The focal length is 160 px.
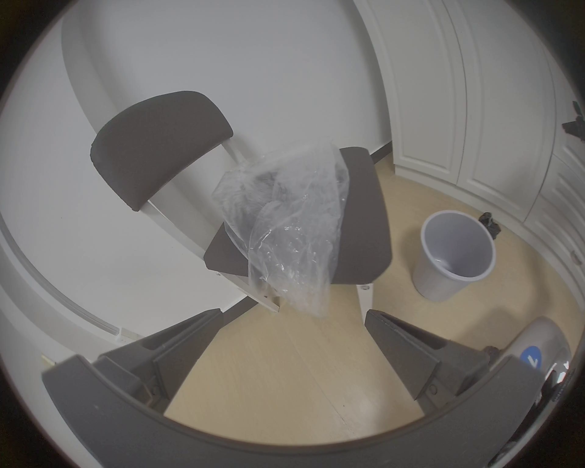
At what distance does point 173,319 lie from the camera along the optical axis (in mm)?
524

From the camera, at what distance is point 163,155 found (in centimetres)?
25.0

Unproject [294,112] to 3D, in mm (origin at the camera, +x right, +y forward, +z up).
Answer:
(6, 615, 566)

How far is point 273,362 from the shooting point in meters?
0.498

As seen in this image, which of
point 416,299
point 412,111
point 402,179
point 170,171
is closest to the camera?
point 170,171

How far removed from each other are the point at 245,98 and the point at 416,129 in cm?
80.2

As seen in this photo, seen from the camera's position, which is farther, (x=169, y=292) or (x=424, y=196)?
(x=424, y=196)

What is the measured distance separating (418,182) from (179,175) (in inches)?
48.78

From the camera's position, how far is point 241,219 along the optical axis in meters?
0.229

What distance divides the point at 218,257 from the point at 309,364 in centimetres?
48.3

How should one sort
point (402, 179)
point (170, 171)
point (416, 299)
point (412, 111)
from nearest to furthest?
point (170, 171) < point (416, 299) < point (412, 111) < point (402, 179)

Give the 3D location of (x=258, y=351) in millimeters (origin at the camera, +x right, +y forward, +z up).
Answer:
(-141, 545, -478)

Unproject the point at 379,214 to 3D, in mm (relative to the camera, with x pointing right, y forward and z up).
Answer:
(127, 213, 30)

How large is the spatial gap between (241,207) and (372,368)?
1.941ft

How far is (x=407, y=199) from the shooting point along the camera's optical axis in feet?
2.386

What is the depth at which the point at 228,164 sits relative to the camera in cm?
60.5

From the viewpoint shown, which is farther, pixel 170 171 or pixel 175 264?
pixel 175 264

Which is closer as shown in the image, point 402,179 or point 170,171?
point 170,171

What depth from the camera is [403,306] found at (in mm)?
451

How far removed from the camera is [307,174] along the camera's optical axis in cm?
27.4

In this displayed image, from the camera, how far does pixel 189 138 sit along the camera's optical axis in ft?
0.991

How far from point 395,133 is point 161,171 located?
102.9cm

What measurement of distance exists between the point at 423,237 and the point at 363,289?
27.1 centimetres
